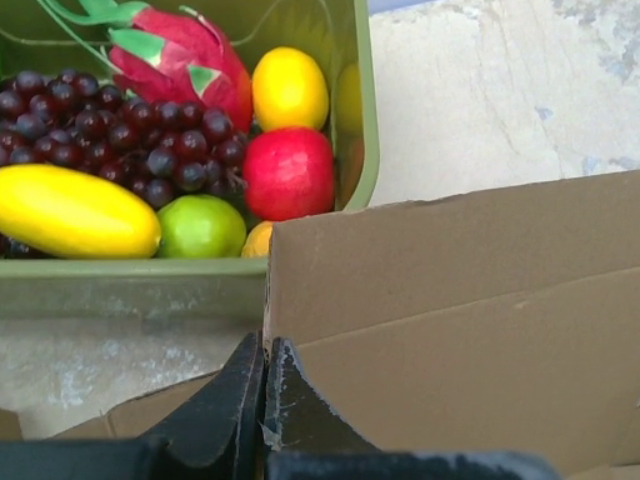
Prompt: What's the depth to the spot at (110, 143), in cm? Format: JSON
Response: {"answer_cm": 34.7}

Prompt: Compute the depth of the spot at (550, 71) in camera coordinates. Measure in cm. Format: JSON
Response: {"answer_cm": 53.7}

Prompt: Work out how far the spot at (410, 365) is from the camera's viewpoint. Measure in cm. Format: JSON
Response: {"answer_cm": 23.3}

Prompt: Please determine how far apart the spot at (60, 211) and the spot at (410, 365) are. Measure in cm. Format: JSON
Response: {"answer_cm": 22.1}

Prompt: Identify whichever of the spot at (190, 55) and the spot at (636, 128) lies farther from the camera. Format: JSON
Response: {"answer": "spot at (636, 128)"}

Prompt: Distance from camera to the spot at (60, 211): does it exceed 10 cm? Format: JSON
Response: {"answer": true}

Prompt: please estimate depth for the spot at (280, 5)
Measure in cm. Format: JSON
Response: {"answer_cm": 40.7}

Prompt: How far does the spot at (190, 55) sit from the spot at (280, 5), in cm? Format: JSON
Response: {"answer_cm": 9.4}

